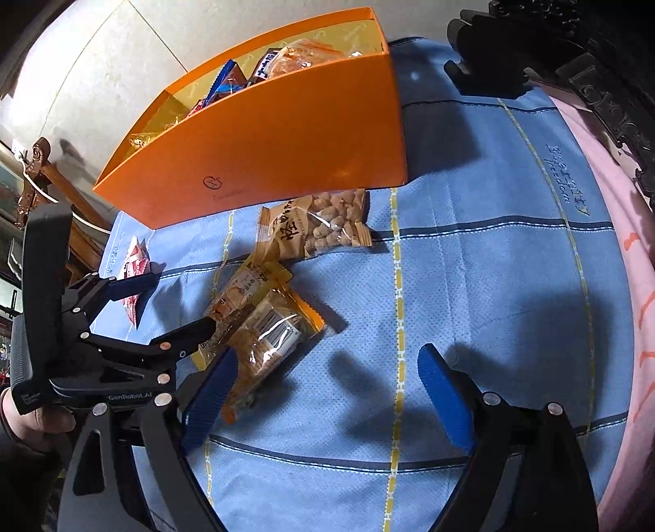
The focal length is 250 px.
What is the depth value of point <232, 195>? approximately 21.4 cm
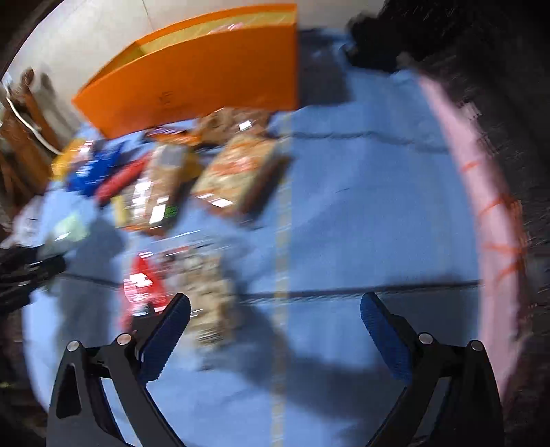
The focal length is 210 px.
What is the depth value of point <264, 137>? approximately 18.1 cm
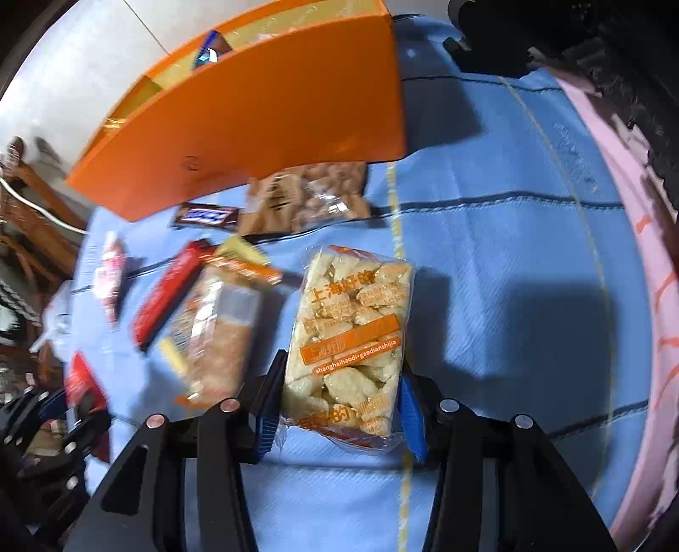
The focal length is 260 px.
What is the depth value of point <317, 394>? approximately 9.3 cm
